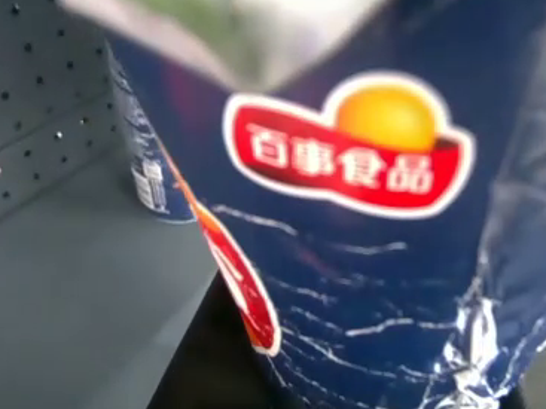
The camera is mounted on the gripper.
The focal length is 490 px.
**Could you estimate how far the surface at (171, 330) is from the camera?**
32.7 centimeters

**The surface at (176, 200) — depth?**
36.9 centimeters

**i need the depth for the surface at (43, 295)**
33.8 centimeters

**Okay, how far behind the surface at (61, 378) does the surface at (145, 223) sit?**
8.3 centimeters

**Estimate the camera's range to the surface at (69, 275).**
35.0 centimeters

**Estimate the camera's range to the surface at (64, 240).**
36.9 centimeters

